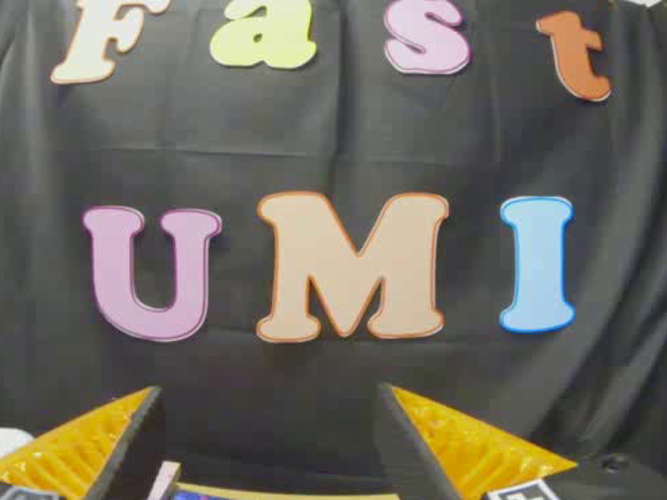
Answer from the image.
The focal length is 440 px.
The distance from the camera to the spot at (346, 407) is 32 inches.
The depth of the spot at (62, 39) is 33 inches.
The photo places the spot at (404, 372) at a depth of 32 inches.
